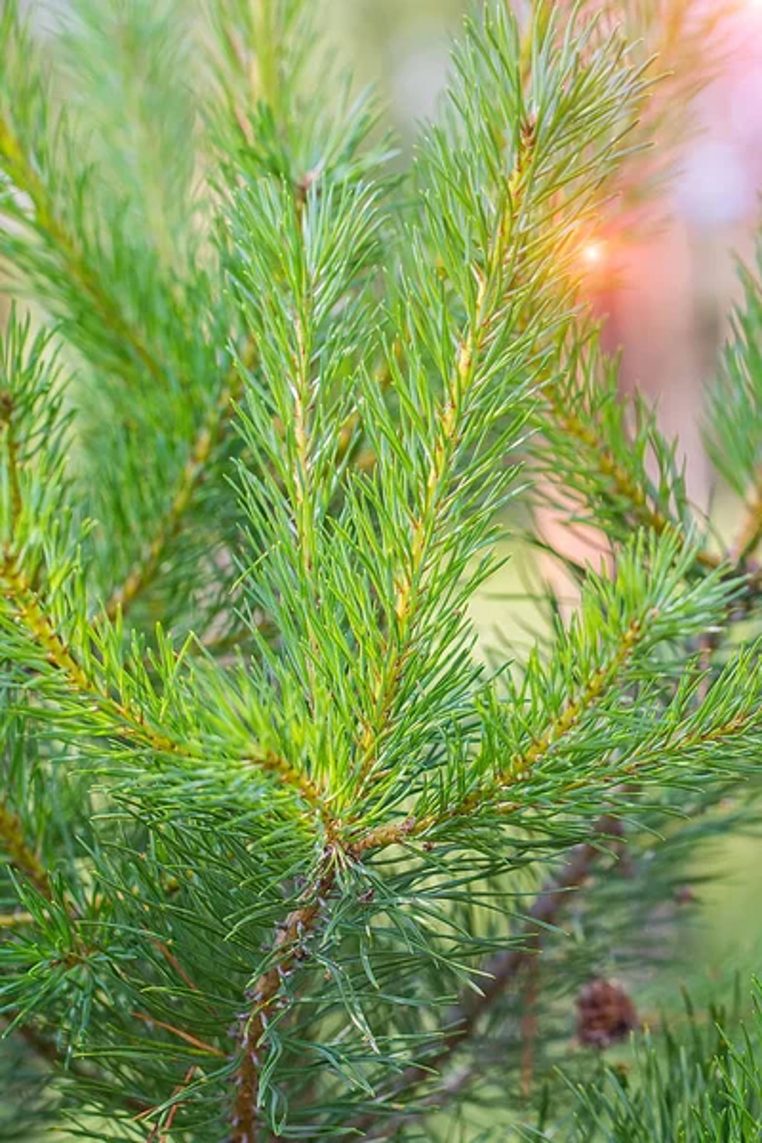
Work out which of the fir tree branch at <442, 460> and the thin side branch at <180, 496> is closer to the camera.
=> The fir tree branch is closest.
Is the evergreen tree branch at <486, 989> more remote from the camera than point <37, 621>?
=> yes
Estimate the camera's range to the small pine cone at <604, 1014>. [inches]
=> Roughly 43.2 in from the viewpoint.
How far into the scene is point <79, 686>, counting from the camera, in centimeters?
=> I'd say 75.8 cm.
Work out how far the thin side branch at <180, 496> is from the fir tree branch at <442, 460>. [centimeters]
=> They're about 31.5 cm apart.
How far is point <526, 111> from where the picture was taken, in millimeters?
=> It's about 771 mm away.
